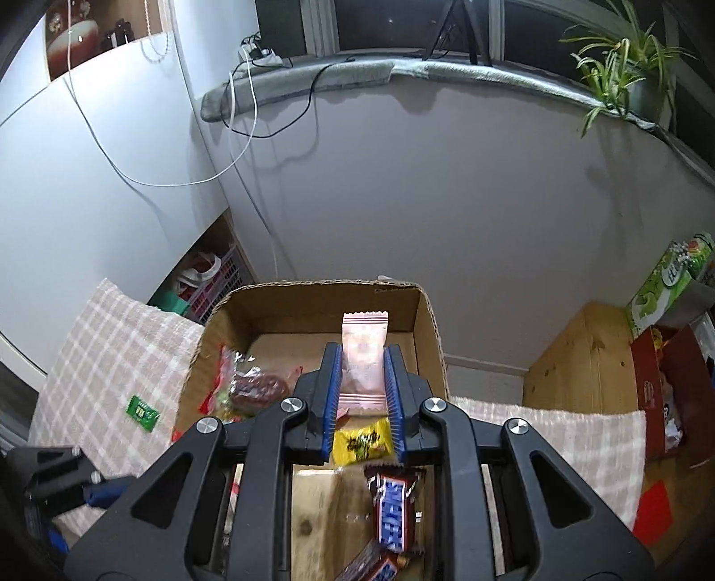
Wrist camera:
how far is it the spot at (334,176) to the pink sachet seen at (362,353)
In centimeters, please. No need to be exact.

about 46 cm

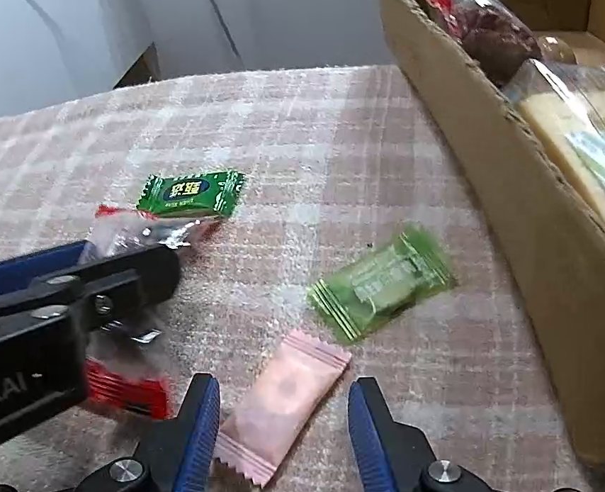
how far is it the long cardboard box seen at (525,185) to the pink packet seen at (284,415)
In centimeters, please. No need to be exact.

about 9 cm

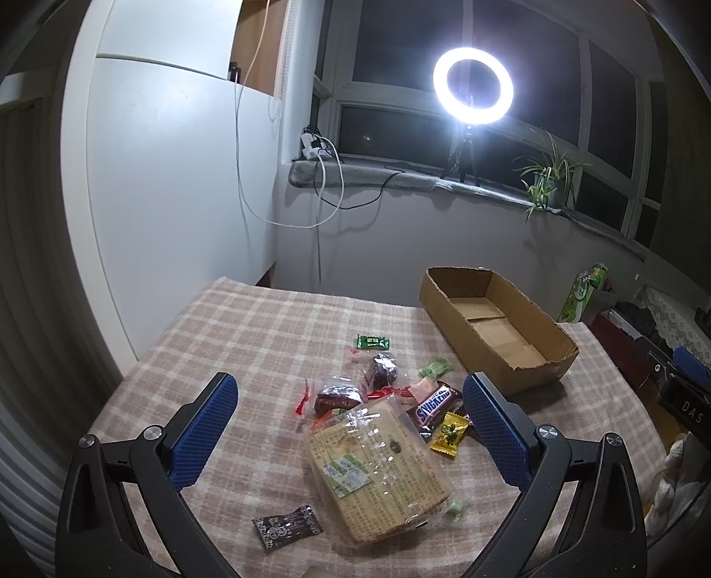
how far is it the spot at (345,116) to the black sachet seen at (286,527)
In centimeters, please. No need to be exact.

about 161 cm

